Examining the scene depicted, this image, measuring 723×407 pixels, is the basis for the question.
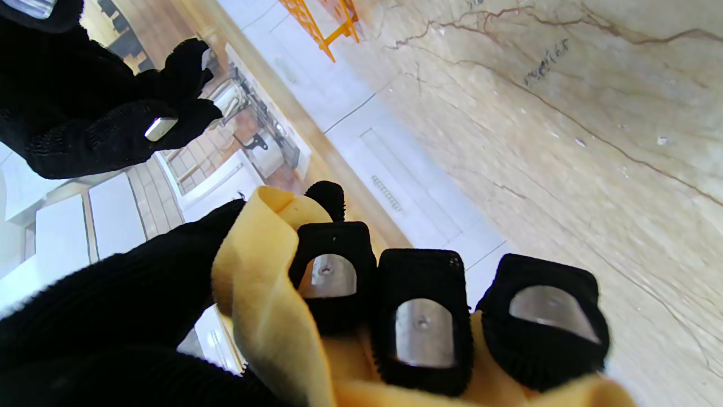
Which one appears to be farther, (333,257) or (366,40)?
(366,40)

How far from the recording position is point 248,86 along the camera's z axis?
657 millimetres

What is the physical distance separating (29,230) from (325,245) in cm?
99.5

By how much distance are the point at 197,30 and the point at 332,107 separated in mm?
415

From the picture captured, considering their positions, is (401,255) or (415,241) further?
(415,241)

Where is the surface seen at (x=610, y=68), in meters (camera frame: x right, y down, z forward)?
(0.109, -0.062, 0.129)

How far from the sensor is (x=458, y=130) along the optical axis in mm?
330

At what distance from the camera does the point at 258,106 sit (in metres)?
0.64

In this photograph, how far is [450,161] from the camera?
0.44 meters

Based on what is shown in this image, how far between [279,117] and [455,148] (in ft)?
1.26

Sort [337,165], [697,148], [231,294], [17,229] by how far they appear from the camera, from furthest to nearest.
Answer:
[17,229] → [337,165] → [697,148] → [231,294]

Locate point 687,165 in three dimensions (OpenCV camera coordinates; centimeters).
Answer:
(14.0, -2.0, 12.7)

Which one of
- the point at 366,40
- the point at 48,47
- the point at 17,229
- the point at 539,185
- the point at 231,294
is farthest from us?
the point at 17,229

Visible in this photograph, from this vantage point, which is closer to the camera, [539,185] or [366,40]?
[539,185]

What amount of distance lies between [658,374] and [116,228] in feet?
2.93

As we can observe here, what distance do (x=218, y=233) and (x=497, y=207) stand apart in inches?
14.83

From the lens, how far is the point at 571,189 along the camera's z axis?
217 mm

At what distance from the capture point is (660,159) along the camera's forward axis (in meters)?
0.14

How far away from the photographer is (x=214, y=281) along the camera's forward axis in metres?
0.07

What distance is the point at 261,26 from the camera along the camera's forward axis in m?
0.69

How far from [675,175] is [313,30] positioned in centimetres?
37.5

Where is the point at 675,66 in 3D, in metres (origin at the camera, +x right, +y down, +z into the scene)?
(0.114, -0.052, 0.106)

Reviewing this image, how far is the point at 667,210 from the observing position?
0.15 m
